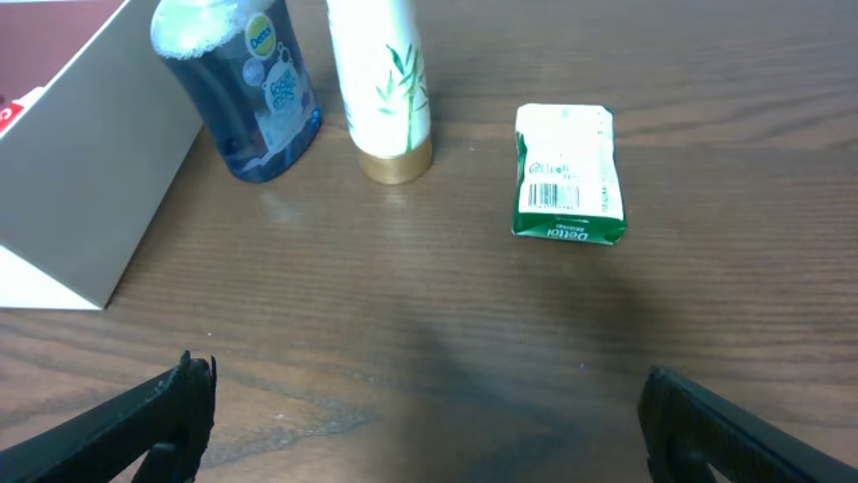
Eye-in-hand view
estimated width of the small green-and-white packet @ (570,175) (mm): 52
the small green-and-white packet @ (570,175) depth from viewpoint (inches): 9.2
